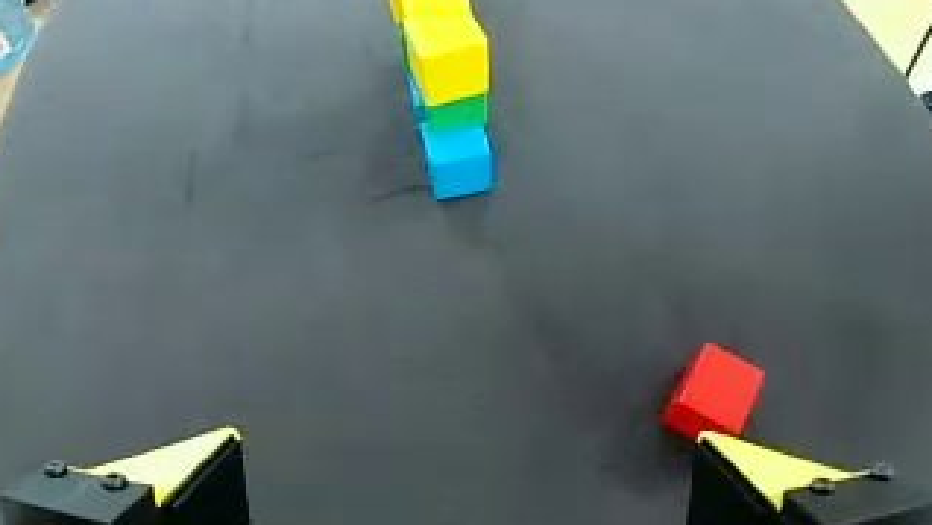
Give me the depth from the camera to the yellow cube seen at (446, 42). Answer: 25.9 centimeters
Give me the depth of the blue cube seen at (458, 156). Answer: 30.1 centimeters
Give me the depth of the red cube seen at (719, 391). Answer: 22.9 centimeters
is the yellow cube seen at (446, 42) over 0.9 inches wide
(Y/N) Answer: Y
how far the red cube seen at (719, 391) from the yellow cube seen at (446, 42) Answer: 18.6 centimeters
